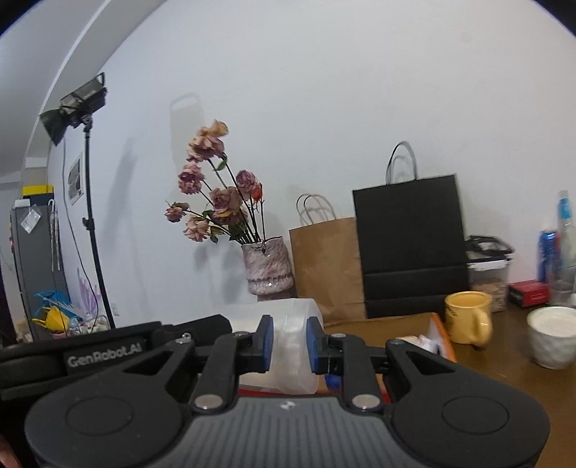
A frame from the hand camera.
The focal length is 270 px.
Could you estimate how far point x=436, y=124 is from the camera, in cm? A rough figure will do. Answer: Its depth is about 56 cm.
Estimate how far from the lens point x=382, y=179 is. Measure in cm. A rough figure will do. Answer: Estimated at 66 cm.
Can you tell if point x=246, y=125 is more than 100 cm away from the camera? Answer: nope
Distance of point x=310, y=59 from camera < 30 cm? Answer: nope
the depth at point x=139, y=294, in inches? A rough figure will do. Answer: 50 in, roughly.
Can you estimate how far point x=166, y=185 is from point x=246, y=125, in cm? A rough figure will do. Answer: Estimated: 46 cm.
